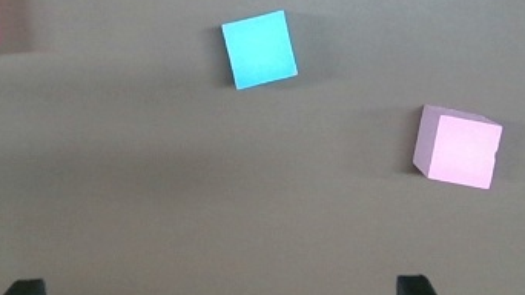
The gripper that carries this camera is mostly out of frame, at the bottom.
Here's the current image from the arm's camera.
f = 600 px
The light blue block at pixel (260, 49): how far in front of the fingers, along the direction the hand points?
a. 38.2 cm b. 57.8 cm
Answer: a
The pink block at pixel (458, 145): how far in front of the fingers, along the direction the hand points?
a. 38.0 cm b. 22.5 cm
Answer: a
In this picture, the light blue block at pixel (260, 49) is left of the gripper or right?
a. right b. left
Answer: a
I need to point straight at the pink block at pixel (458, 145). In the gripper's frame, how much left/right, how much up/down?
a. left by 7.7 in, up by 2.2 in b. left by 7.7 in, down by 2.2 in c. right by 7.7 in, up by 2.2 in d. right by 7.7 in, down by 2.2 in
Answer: d
